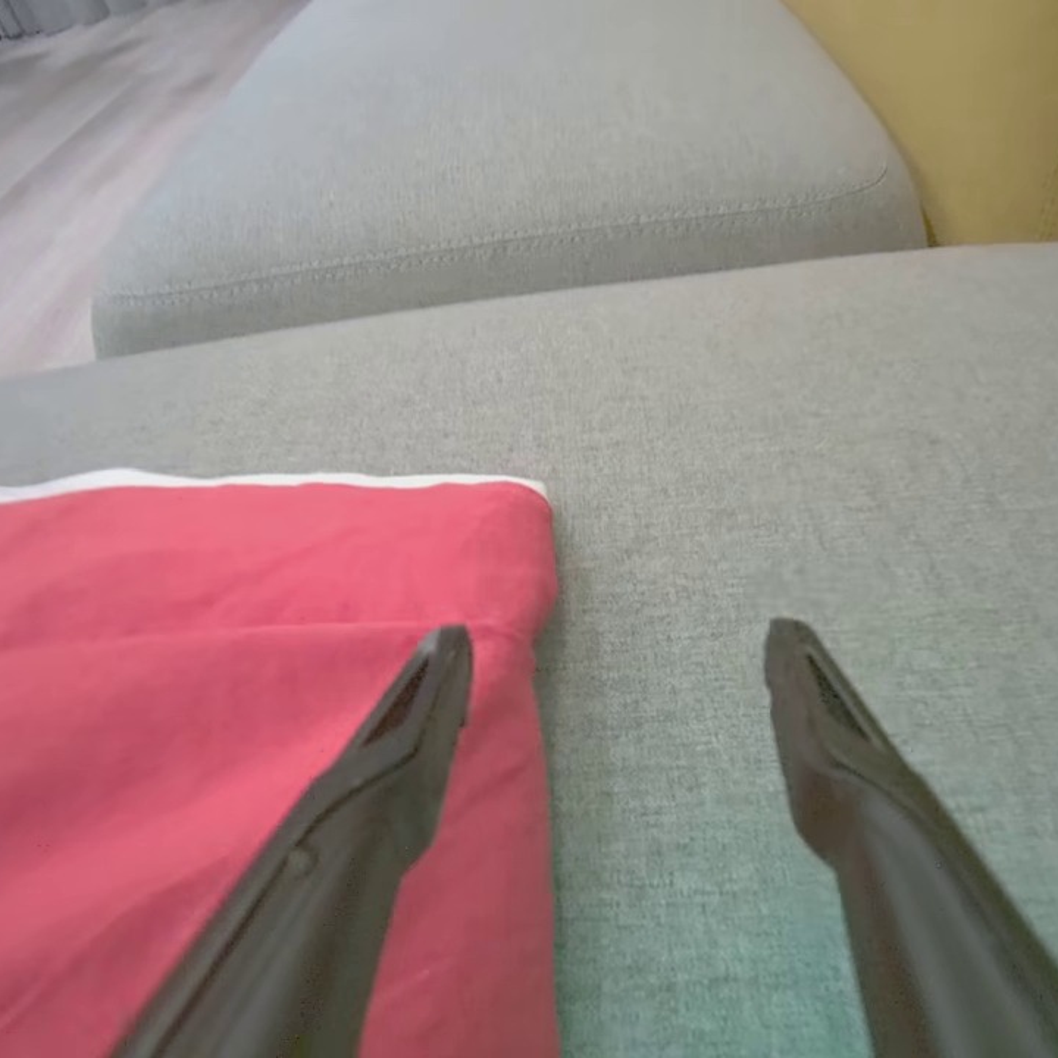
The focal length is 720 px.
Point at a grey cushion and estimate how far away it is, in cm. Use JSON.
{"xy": [470, 149], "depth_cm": 44.9}
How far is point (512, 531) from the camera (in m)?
0.166
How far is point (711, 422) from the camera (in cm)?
22.9
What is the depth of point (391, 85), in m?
0.520
